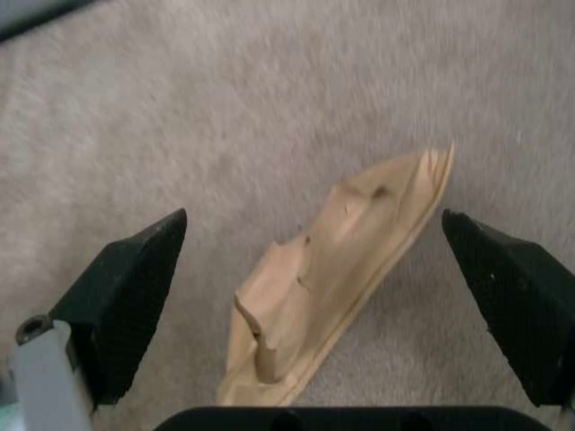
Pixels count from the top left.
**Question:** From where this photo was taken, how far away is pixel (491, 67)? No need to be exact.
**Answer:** 23 centimetres

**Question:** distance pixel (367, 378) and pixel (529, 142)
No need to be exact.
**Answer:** 17 centimetres

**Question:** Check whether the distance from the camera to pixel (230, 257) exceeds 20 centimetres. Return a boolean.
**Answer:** True

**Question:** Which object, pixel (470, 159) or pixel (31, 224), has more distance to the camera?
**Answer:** Pixel (31, 224)

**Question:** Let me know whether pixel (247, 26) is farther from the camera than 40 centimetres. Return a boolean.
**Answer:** False

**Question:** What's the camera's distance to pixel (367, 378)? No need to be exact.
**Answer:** 19 centimetres

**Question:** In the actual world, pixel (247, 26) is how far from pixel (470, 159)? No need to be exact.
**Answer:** 23 centimetres

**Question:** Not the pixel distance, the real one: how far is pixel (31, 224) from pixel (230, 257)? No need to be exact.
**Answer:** 22 centimetres

